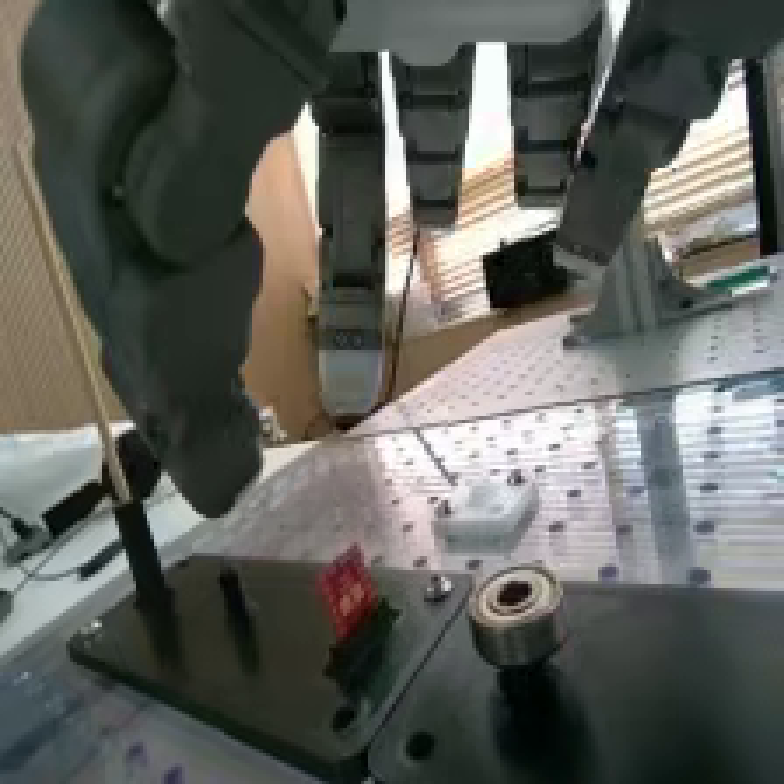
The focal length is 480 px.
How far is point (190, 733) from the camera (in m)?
0.155
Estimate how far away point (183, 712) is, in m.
0.163
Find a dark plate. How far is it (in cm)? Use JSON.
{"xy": [208, 687], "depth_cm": 15.9}
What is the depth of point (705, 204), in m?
1.976
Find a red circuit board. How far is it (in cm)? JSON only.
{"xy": [348, 593], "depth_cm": 15.2}
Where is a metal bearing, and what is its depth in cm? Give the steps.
Location: (516, 614)
Edge pixels: (470, 617), (558, 617)
Span in the image = 558 - 470 = 88 px
Physical span ~ 2.0 cm
Depth = focal length * physical span / span in the image = 480 * 2.0 / 88 = 10.9 cm
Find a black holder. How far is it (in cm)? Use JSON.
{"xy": [362, 649], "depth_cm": 14.7}
